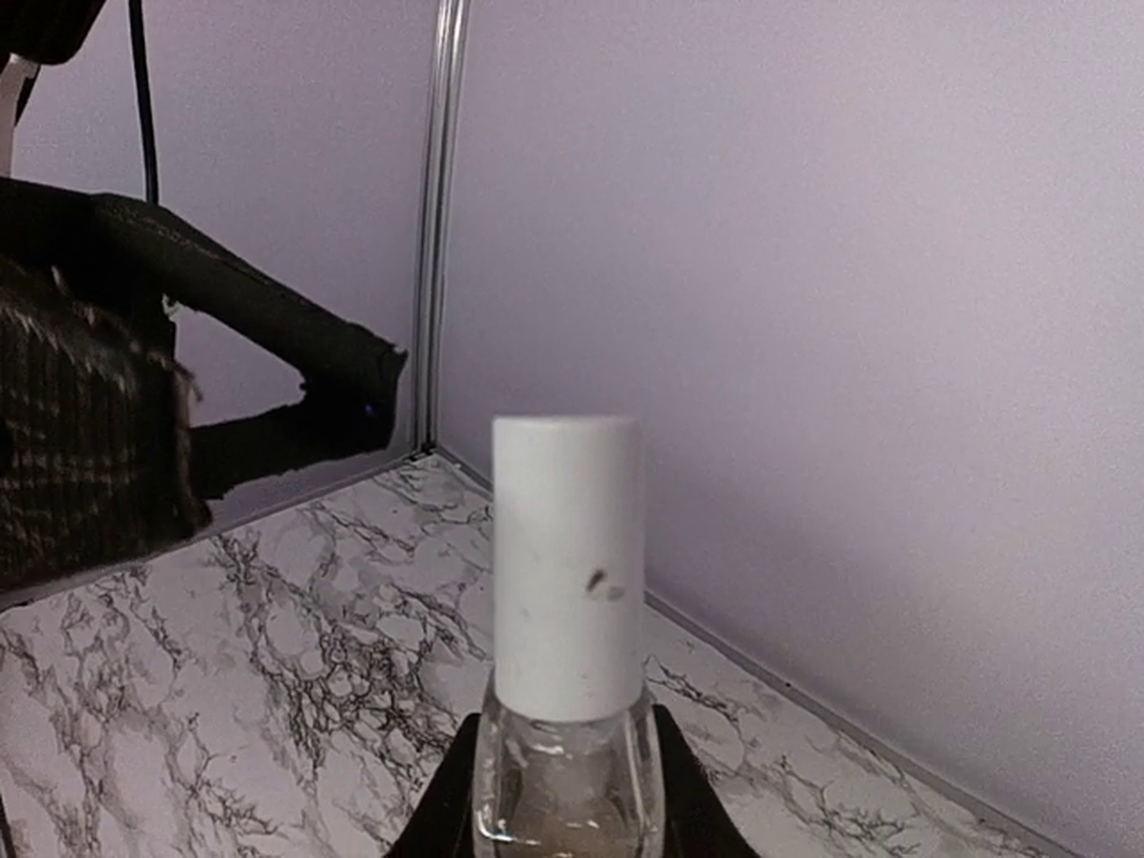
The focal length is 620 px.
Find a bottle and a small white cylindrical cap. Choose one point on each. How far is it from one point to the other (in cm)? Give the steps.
Bottle: at (565, 773), depth: about 6.2 cm
Small white cylindrical cap: at (565, 472), depth: about 5.6 cm
Offset across the image: about 3.5 cm
Depth offset = 6.2 - 5.6 = 0.6 cm
Distance = sqrt(offset across the image^2 + depth offset^2) = sqrt(3.5^2 + 0.6^2) = 3.6 cm
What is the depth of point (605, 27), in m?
0.574
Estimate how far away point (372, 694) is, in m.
0.535
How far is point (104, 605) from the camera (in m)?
0.549
